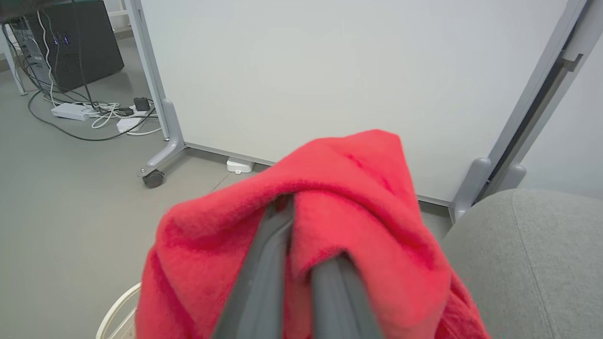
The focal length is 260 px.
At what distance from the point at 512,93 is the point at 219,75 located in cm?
71.8

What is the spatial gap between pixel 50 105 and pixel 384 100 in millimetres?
1746

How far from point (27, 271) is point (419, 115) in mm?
1037

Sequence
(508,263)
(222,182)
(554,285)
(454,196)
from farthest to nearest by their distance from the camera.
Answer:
(222,182) → (454,196) → (508,263) → (554,285)

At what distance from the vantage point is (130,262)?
2.025 feet

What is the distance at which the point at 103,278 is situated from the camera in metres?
0.582

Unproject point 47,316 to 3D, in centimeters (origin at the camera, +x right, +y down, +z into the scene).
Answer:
(-54.6, 31.7, 50.4)

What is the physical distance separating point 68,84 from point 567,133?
2.233m

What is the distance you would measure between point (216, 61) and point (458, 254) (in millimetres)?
716

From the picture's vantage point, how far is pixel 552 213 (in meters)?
0.321

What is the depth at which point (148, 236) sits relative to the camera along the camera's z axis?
678 mm

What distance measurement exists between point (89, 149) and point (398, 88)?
1.173m

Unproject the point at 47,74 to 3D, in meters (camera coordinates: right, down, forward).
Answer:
(-1.450, -0.546, 1.349)

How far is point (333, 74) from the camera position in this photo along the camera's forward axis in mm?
612

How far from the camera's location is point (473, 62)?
50.7 cm

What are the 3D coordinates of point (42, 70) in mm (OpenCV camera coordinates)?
(-1486, -566, 1349)

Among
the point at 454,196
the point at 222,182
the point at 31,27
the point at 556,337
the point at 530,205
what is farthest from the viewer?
the point at 31,27

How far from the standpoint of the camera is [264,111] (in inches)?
28.97

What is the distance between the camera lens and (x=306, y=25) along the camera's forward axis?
0.568 meters

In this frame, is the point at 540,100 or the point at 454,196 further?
the point at 454,196

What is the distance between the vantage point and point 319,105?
2.198 ft

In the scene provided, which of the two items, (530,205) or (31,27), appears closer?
(530,205)

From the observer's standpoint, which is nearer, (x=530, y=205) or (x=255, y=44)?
(x=530, y=205)
